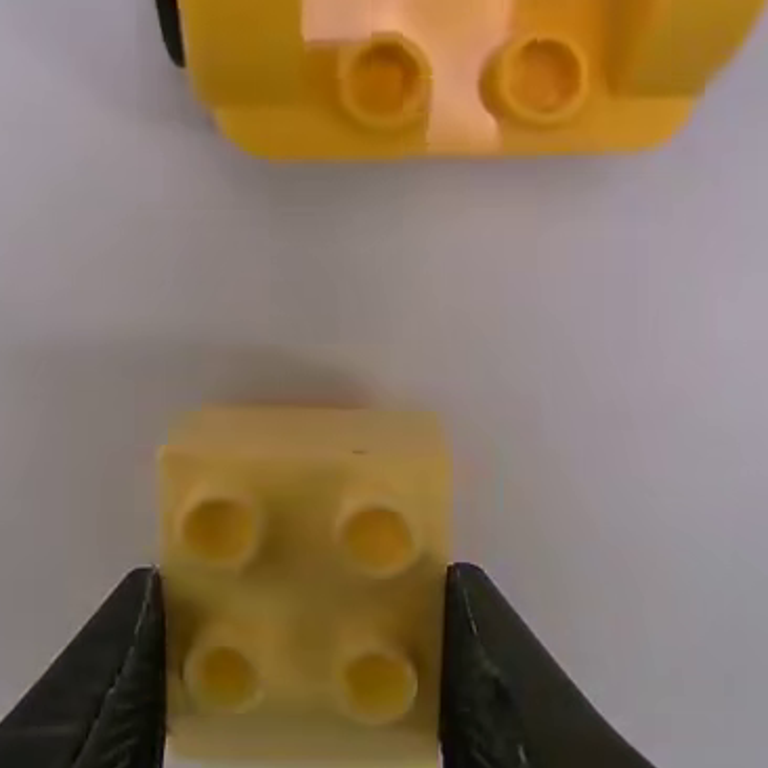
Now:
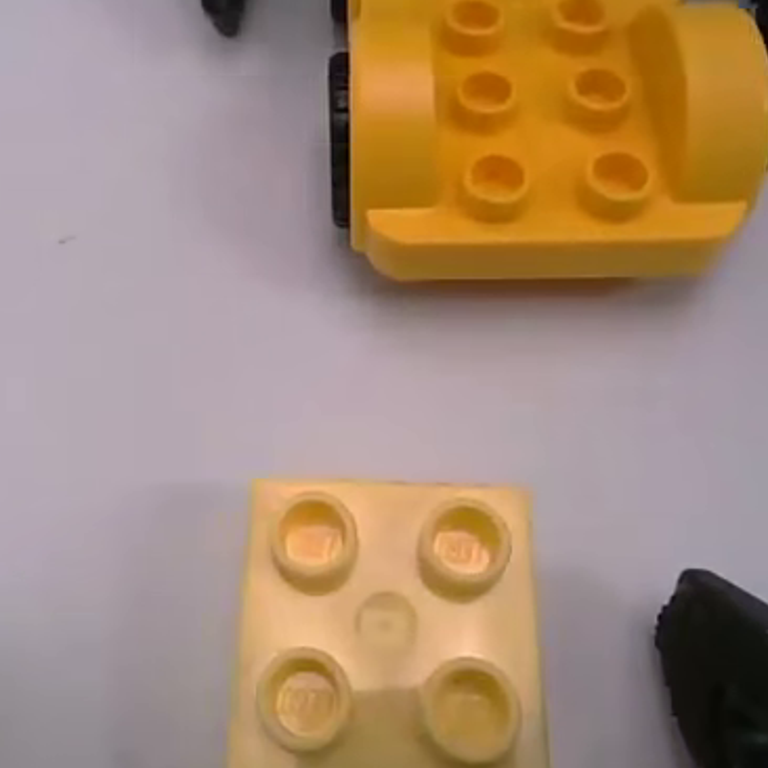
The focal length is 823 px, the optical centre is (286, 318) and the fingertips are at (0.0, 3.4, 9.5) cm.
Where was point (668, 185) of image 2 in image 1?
[606, 80]
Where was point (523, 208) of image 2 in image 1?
[412, 126]
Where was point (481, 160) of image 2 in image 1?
[362, 54]
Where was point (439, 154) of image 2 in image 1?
[306, 15]
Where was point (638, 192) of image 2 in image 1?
[562, 109]
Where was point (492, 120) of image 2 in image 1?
out of view
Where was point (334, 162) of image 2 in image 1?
out of view
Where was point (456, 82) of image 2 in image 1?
out of view
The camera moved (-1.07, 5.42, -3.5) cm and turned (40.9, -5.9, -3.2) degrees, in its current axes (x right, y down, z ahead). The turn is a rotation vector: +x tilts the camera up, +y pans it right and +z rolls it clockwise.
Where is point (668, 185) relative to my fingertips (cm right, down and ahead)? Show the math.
Match in image 1: (606, 80)
Lens distortion: small
Without the rotation = (606, 80) rotated by (-40.9, 5.9, 3.2) degrees = (733, 726)
Disparity in y = 726 - 185 = 541 px
Pixels from centre = 726 - 318 = 408 px
Depth = (focal length * move down - pixels from centre * move ahead) / disparity = (823 * 5.42 - 408 * (-3.5)) / 541 = (4460.66 - (-1428)) / 541 = 5888.66 / 541 = 10.9 cm
Right of the camera = (x - centre x) * depth / focal length = (668 - 286) * 10.9 / 823 = 5.1 cm
Down from the camera = (y - centre y) * depth / focal length = (185 - 318) * 10.9 / 823 = -1.8 cm
From the fingertips = (right, down, depth) - fingertips = (5.1, -1.8, 10.9) - (0.0, 3.4, 9.5) = (5.1, -5.2, 1.4) cm
Between the fingers? no
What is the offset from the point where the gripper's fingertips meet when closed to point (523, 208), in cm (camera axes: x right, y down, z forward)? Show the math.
Match in image 1: (412, 126)
Lens distortion: small
Without the rotation = (412, 126) rotated by (-40.9, 5.9, 3.2) degrees = (516, 766)
Disparity in y = 766 - 208 = 558 px
Pixels from centre = 766 - 318 = 448 px
Depth = (focal length * move down - pixels from centre * move ahead) / disparity = (823 * 5.42 - 448 * (-3.5)) / 558 = (4460.66 - (-1568)) / 558 = 6028.66 / 558 = 10.8 cm
Right of the camera = (x - centre x) * depth / focal length = (523 - 286) * 10.8 / 823 = 3.1 cm
Down from the camera = (y - centre y) * depth / focal length = (208 - 318) * 10.8 / 823 = -1.4 cm
From the fingertips = (right, down, depth) - fingertips = (3.1, -1.4, 10.8) - (0.0, 3.4, 9.5) = (3.1, -4.8, 1.3) cm
Between the fingers? no
